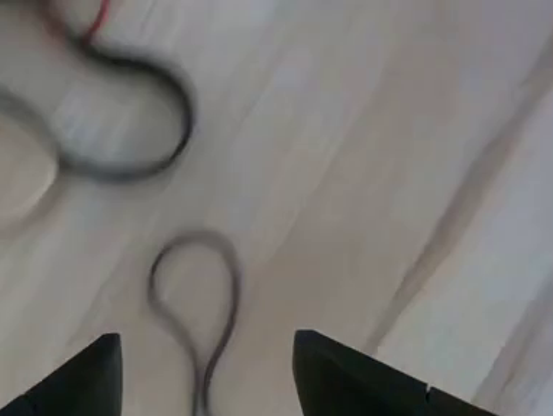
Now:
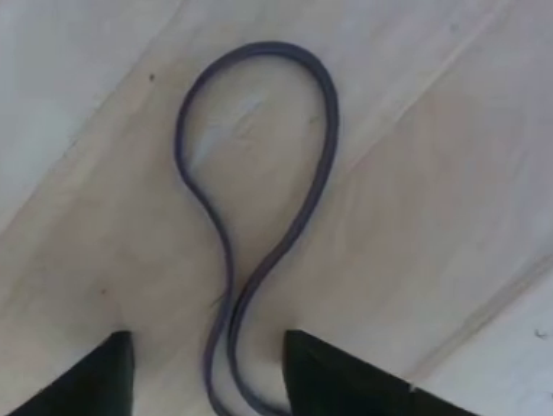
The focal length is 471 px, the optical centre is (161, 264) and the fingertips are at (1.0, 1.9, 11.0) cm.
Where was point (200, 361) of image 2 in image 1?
out of view
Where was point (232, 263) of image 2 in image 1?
[196, 356]
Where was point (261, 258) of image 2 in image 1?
[212, 352]
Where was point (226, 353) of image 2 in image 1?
[204, 415]
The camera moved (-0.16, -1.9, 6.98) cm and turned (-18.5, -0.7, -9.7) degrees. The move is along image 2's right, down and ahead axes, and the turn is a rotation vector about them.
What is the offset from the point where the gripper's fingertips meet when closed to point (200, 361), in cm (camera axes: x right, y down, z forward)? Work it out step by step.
Same point in image 1: out of view, so can't triangulate
Depth ≈ 10.1 cm
Right of the camera = (x - centre x) · depth / focal length = (200 - 161) · 10.1 / 471 = 0.8 cm
Down from the camera = (y - centre y) · depth / focal length = (361 - 264) · 10.1 / 471 = 2.1 cm
Offset = (right, down, depth) - fingertips = (0.8, 2.1, 10.1) - (1.0, 1.9, 11.0) = (-0.2, 0.2, -0.9) cm
Would closing now pinch that exact spot? yes
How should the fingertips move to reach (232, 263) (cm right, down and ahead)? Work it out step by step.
Same point in image 1: (196, 356)
Lens distortion: small
Without the rotation = (196, 356) rotated by (18.5, 0.7, 9.7) degrees = (198, 208)
Shift in y = 208 - 263 = -55 px
Pixels from centre = 208 - 264 = -56 px
Depth = (focal length · move down - pixels from centre · move ahead) / shift = (471 · (-1.9) - (-56) · 6.98) / (-55) = (-894.9 - (-390.88)) / (-55) = -504.02 / (-55) = 9.2 cm
Right of the camera = (x - centre x) · depth / focal length = (232 - 161) · 9.2 / 471 = 1.4 cm
Down from the camera = (y - centre y) · depth / focal length = (263 - 264) · 9.2 / 471 = 0.0 cm
Offset = (right, down, depth) - fingertips = (1.4, 0.0, 9.2) - (1.0, 1.9, 11.0) = (0.4, -1.9, -1.8) cm
Would closing now pinch that exact spot? no
